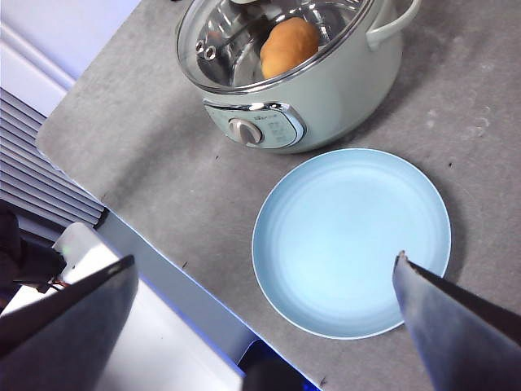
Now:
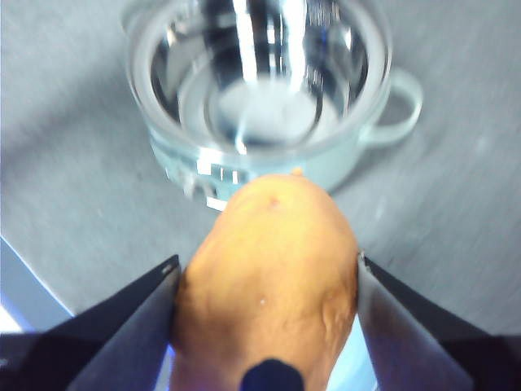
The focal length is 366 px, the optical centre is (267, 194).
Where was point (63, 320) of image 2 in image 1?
on the gripper
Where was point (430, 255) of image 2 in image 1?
[495, 145]
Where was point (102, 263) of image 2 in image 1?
[198, 227]
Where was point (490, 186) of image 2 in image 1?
out of view
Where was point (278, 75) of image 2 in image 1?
hidden
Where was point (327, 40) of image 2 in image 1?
out of view
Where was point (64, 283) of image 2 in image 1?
[173, 247]
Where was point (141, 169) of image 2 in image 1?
[216, 151]
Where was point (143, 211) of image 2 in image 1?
[222, 181]
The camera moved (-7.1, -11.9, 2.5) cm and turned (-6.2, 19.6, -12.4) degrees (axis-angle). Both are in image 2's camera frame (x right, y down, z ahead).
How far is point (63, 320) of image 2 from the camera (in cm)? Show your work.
Same point in image 1: it moves with the camera, so can't triangulate
Estimated depth ≈ 8.4 cm
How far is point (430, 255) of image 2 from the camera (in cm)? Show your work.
Same point in image 1: (495, 145)
Lens distortion: small
Without the rotation = (495, 145) rotated by (6.2, -19.6, 12.4) degrees = (358, 145)
Disparity in y = 145 − 255 = -110 px
Pixels from centre = 145 − 194 = -49 px
Depth = (focal length × move down − pixels from centre × move ahead) ÷ disparity = (366 × (-11.9) − (-49) × 2.5) ÷ (-110) = (-4355.4 − (-122.5)) ÷ (-110) = -4232.9 ÷ (-110) = 38.5 cm
